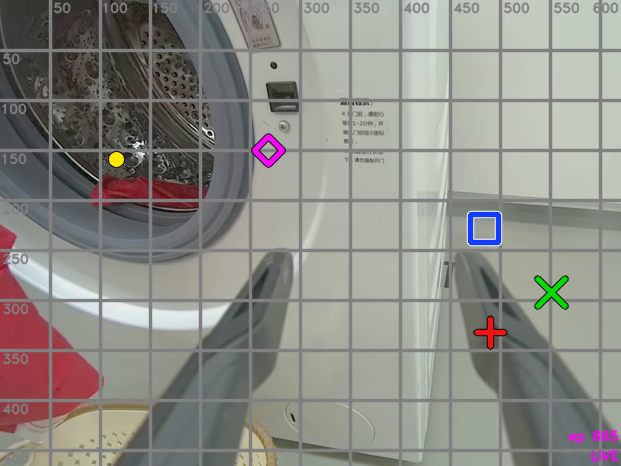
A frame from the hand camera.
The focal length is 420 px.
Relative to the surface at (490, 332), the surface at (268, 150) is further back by 23.6 cm.
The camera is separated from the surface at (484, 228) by 87.3 cm.
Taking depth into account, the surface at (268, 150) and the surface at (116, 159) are 35.8 cm apart.
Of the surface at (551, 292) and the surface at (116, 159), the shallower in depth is the surface at (116, 159).
